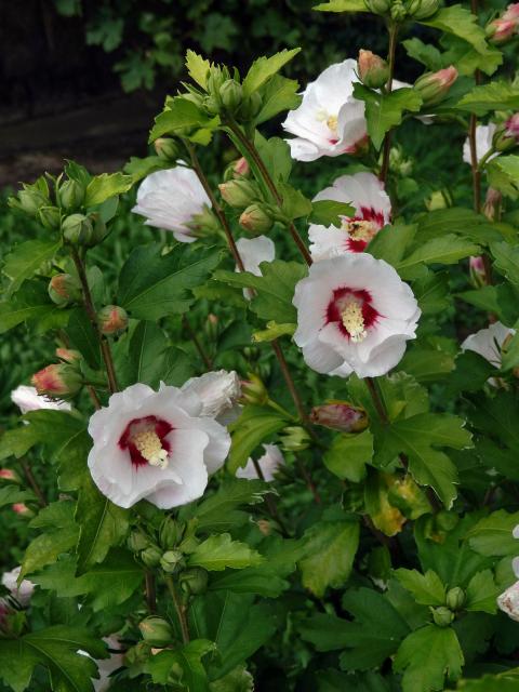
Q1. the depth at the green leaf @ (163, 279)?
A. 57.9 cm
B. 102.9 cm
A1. B

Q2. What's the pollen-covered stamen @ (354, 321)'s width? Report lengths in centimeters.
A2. 1.3 cm

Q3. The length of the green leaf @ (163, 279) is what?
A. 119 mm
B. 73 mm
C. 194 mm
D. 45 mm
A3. B

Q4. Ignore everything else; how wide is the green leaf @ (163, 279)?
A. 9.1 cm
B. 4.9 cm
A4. B

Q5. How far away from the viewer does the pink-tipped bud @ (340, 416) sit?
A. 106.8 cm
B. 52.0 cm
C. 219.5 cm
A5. A

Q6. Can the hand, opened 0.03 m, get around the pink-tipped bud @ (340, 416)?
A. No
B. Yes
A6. B

